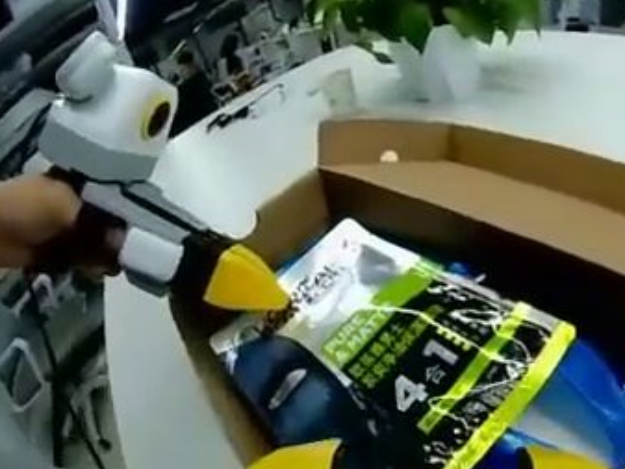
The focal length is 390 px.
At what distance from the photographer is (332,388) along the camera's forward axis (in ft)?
0.537

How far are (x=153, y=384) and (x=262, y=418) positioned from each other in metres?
0.225

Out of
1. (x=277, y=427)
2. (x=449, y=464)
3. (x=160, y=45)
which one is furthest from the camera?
(x=160, y=45)

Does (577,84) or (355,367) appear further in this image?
(577,84)

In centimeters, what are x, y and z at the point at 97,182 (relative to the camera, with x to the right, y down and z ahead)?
(-12.5, -3.0, 19.9)

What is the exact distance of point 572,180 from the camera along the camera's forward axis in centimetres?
26.1

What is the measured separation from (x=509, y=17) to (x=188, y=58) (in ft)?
20.360

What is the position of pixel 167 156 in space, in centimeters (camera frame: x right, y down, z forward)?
(-48.0, -24.9, 120.0)

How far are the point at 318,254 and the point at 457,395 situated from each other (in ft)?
0.416

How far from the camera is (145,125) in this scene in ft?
0.683

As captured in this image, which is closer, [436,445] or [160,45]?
[436,445]

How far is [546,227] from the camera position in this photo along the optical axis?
18.0 centimetres

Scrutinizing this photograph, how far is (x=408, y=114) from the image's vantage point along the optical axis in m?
0.600

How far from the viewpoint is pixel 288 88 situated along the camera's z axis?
4.113ft

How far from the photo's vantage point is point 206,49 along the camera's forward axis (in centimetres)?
571.4

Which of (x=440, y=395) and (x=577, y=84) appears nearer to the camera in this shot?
(x=440, y=395)

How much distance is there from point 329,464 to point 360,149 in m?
0.279

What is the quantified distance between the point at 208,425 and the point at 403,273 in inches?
7.65

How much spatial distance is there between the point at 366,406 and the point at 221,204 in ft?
1.648

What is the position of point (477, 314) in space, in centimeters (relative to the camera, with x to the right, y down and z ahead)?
(7.1, 3.5, 15.8)

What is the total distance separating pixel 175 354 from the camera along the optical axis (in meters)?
0.359

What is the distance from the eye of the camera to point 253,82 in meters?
5.593

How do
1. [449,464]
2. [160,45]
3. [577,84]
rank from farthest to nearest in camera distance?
[160,45] > [577,84] > [449,464]
